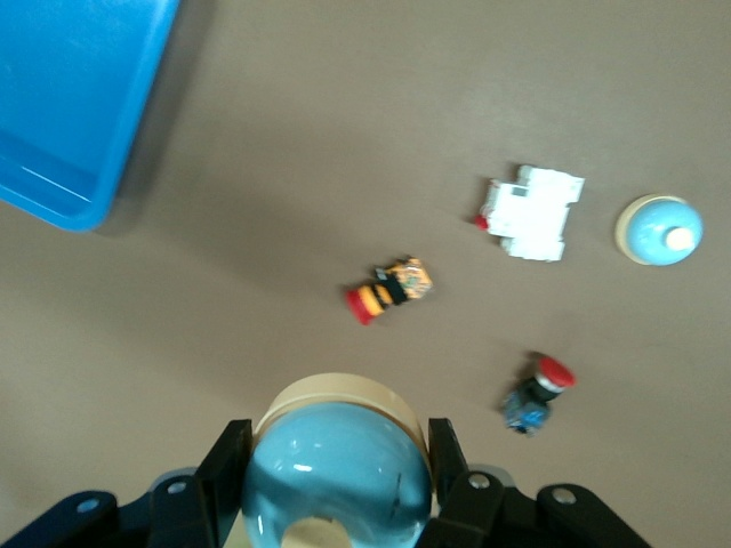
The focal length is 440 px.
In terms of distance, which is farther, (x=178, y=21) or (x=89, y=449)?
(x=89, y=449)

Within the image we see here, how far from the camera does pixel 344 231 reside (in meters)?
0.422

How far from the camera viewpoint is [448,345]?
0.455 m

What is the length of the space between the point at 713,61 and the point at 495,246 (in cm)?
22.8

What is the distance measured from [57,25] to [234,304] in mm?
284

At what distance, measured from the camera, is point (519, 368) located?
1.507ft

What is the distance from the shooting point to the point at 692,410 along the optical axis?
0.465 metres

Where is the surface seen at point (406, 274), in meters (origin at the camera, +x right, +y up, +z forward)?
(0.035, 0.001, 0.405)

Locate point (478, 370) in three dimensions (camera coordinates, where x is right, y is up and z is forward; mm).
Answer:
(115, -99, 463)

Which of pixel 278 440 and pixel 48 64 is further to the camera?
pixel 48 64

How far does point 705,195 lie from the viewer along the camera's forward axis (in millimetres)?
396

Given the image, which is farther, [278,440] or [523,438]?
[523,438]

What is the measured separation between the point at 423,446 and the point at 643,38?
1.280 ft

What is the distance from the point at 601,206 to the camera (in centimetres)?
40.3

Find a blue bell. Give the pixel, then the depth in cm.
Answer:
(337, 480), 11.9 cm

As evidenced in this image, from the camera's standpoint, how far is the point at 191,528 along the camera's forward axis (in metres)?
0.089

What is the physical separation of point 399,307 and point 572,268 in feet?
0.562

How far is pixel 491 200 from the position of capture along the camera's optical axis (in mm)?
386
